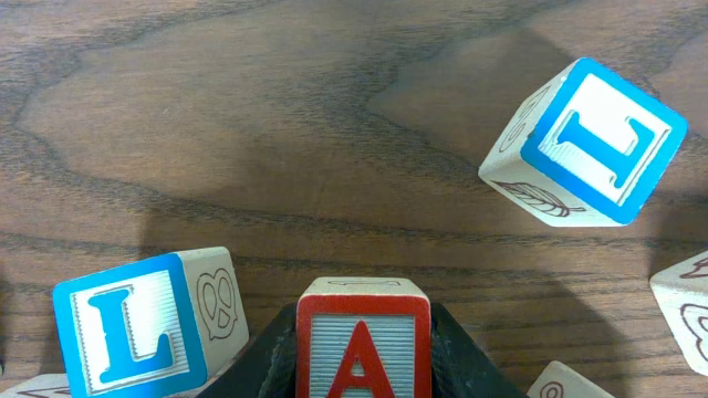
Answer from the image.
measured depth of the point at (22, 178):
4.4 inches
camera-to-point at (553, 146) distance:
3.2 inches
line length the point at (615, 43) to the point at (22, 178):
7.6 inches
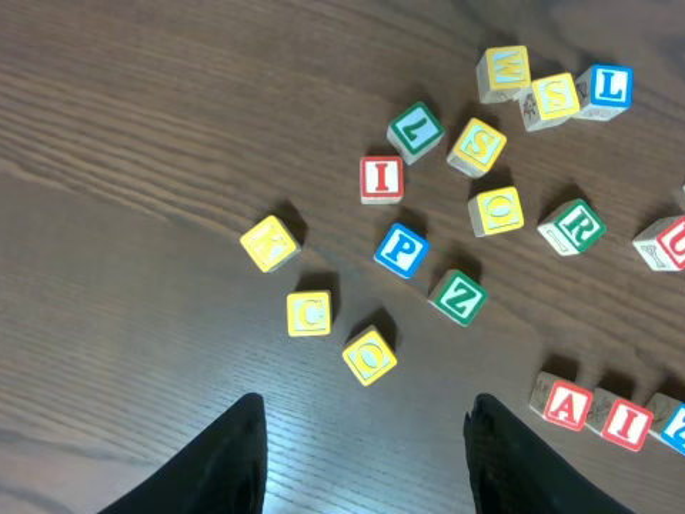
measured depth of the point at (585, 371):
13.8 inches
camera-to-point at (425, 149) distance:
13.2 inches
line length the point at (585, 371) to the point at (425, 149):
8.3 inches
